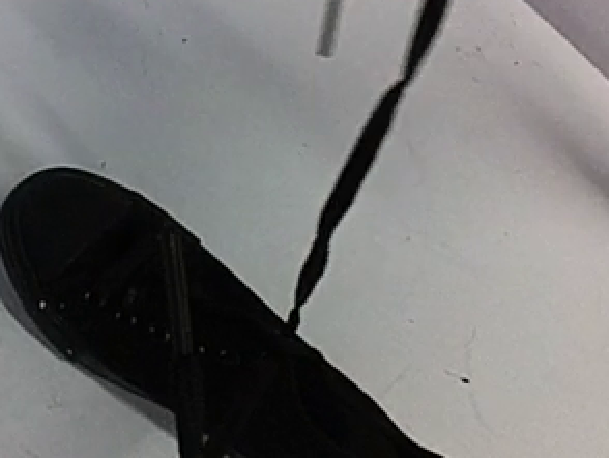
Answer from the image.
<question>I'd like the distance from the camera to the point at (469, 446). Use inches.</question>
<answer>15.5 in</answer>
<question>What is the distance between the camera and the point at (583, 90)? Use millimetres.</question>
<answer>641 mm</answer>
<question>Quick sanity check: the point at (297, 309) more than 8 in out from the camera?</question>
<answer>yes</answer>
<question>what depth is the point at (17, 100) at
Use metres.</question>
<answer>0.392 m</answer>
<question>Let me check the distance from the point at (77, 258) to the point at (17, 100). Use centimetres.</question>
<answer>14.0 cm</answer>
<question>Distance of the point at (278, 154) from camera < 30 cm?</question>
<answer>no</answer>
